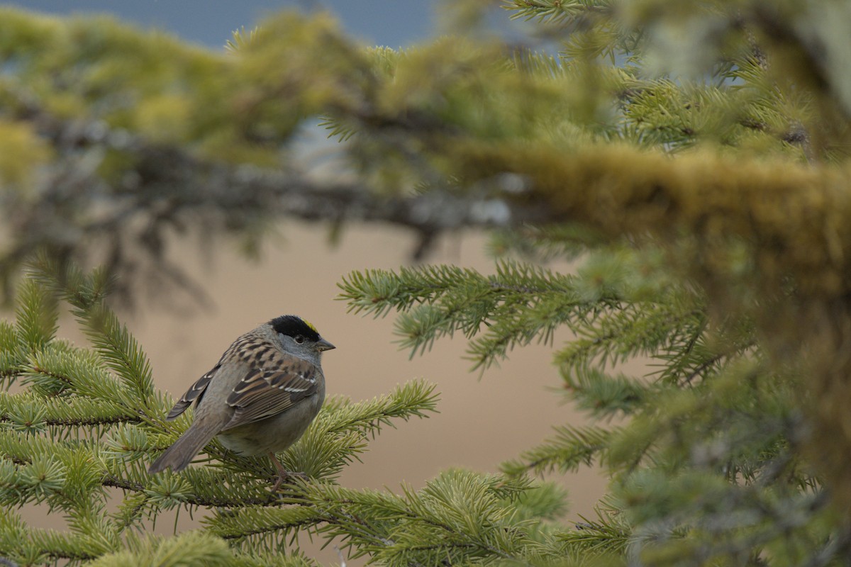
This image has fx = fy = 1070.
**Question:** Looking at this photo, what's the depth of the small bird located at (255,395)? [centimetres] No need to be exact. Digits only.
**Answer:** 62

